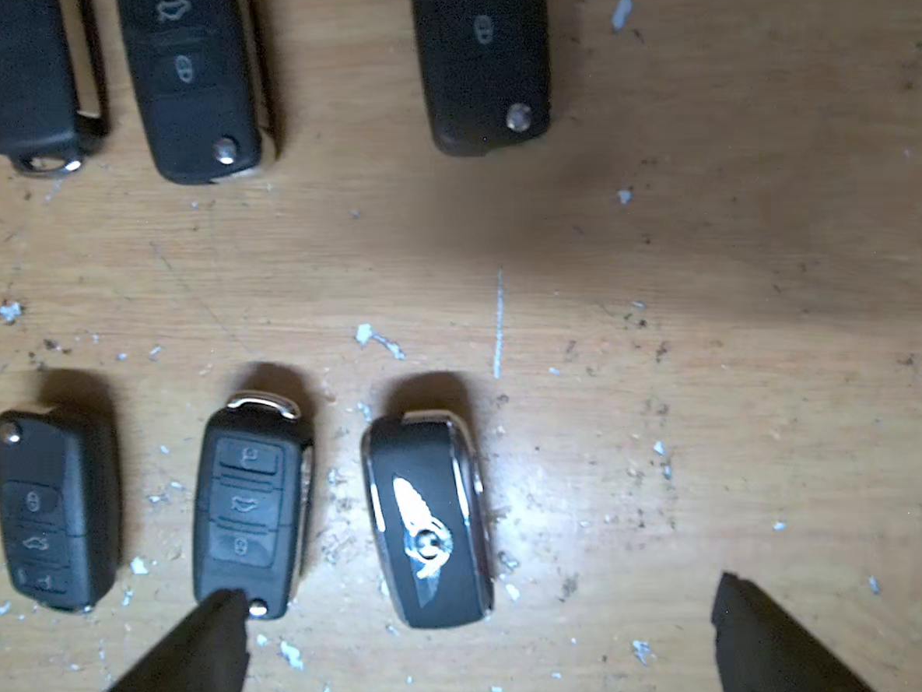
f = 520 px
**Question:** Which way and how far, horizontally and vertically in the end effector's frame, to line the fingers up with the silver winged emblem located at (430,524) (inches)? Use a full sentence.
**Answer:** It's 0.5 in to the left and 1.2 in down in the gripper's frame.

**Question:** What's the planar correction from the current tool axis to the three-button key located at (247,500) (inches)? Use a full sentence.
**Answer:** It's 2.6 in to the left and 1.1 in down in the gripper's frame.

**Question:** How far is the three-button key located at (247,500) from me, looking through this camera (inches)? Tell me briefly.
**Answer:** 6.1 in, roughly.

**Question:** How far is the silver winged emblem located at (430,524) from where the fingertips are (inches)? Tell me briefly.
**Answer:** Roughly 2.3 in.

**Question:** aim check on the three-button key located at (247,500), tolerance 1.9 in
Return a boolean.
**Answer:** false

